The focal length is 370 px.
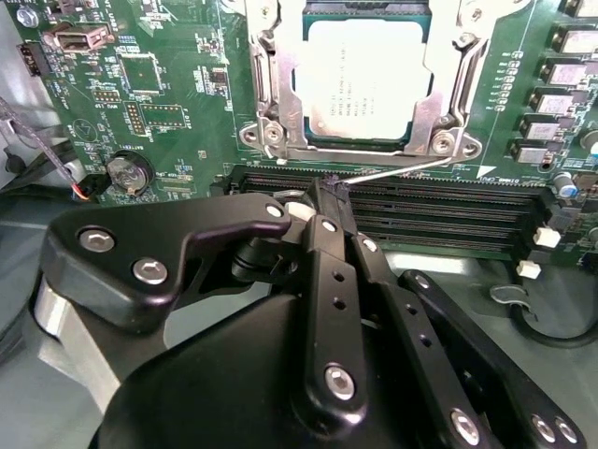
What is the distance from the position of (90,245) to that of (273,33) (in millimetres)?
99

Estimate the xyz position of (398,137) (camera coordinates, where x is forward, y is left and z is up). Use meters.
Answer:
(0.146, -0.040, 0.034)

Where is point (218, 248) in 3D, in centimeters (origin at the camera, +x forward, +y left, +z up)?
(9.9, 2.1, -0.7)

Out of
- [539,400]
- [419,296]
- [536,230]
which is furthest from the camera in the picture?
[536,230]

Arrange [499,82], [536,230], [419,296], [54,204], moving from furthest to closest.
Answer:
1. [54,204]
2. [536,230]
3. [499,82]
4. [419,296]

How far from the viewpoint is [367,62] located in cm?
13.0

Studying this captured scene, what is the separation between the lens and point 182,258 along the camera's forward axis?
0.08 meters

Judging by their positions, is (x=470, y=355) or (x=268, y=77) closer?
(x=470, y=355)

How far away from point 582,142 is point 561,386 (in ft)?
0.32

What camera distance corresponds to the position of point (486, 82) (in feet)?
0.44

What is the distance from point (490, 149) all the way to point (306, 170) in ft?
0.26

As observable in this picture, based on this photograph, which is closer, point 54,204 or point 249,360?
point 249,360

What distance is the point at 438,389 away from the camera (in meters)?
0.07

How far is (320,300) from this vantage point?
3.20 inches

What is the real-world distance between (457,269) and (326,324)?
14.0 cm

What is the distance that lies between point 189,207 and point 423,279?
76mm

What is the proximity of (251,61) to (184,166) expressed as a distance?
6.8 centimetres

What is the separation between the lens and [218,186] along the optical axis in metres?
0.17

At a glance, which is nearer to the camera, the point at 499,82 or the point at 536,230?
the point at 499,82

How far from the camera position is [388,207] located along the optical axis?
0.18 meters

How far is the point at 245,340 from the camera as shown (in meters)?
0.07

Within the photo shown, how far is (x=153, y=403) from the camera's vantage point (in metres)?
0.05

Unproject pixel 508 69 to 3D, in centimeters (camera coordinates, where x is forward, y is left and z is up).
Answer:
(13.1, -7.5, 5.5)
